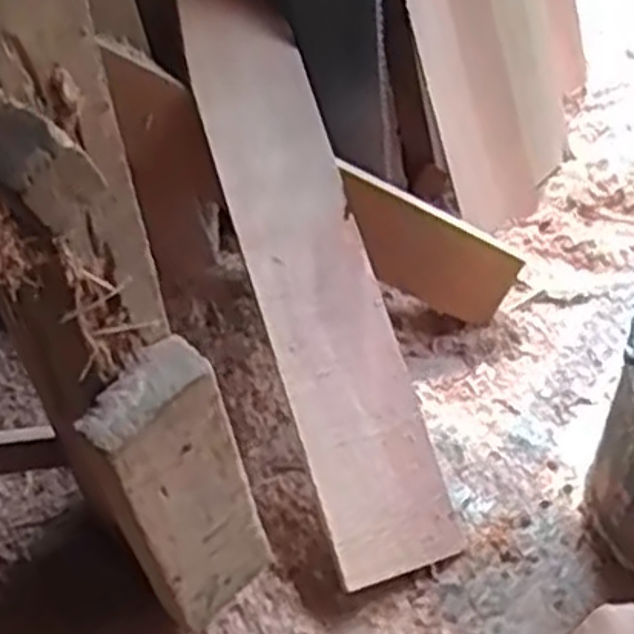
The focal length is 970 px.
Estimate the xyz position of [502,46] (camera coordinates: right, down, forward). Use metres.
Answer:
(0.195, -0.284, 1.012)

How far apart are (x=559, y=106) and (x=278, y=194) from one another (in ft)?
1.560

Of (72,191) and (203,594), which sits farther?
(203,594)

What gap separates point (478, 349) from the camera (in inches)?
35.42

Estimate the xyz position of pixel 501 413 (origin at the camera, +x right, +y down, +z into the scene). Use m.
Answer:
(0.163, 0.086, 0.862)

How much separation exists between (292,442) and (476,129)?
38.9cm

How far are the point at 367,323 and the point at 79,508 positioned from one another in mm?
269

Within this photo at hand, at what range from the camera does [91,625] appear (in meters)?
0.722

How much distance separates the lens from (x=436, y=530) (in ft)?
2.476

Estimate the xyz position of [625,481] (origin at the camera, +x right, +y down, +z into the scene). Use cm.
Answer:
(22.3, 11.9, 70.5)

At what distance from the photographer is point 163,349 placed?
0.524 metres

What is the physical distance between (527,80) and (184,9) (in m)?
0.429

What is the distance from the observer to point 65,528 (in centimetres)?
74.6

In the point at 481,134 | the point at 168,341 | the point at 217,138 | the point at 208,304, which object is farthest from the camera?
the point at 481,134

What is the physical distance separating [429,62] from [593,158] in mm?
285

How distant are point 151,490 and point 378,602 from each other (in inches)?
10.59

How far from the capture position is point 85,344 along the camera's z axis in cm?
48.5

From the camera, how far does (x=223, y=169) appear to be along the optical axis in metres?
0.781

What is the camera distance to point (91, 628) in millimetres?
721

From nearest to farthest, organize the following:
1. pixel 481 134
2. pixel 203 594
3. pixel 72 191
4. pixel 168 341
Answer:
pixel 72 191 → pixel 168 341 → pixel 203 594 → pixel 481 134

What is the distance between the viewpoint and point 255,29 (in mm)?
847

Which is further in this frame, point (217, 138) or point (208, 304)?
point (208, 304)

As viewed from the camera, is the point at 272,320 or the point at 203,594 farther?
the point at 272,320
